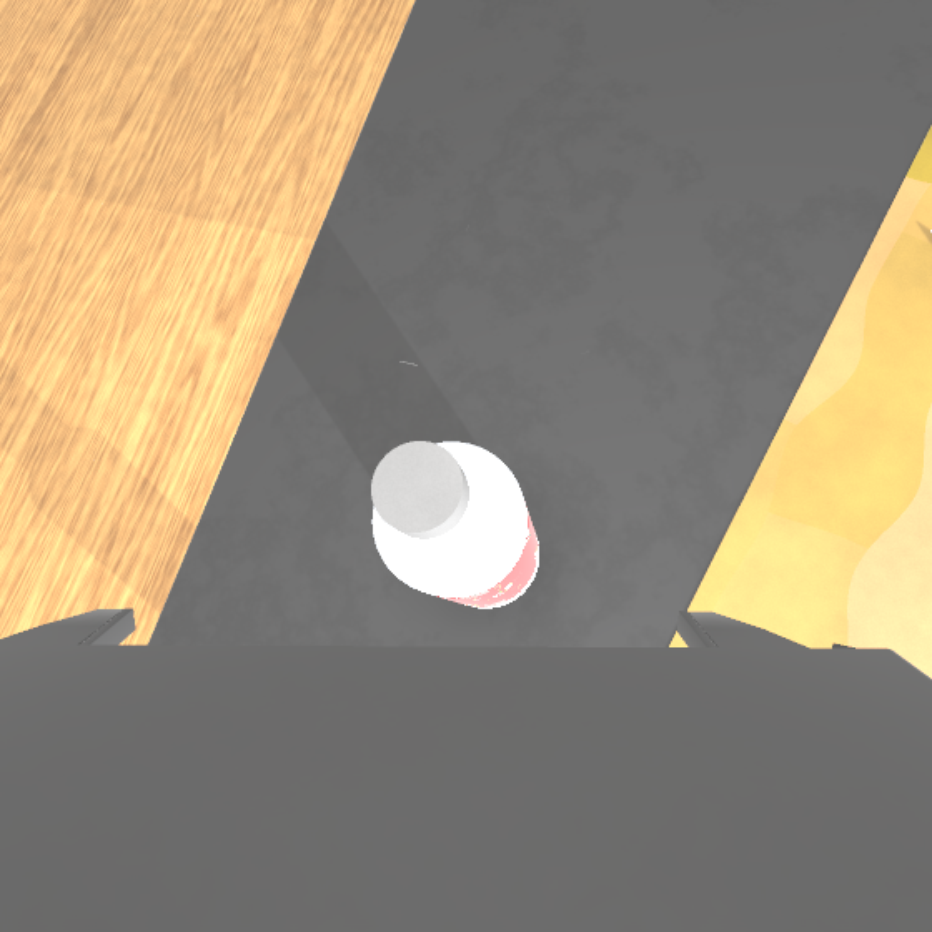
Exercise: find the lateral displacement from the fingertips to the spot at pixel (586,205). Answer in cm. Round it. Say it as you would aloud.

Right by nine centimetres.

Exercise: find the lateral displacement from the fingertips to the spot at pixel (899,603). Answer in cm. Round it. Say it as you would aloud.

Right by twenty-three centimetres.

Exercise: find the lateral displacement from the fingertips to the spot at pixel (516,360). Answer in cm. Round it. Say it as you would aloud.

Right by four centimetres.

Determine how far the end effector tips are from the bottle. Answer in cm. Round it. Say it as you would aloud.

Eight centimetres.

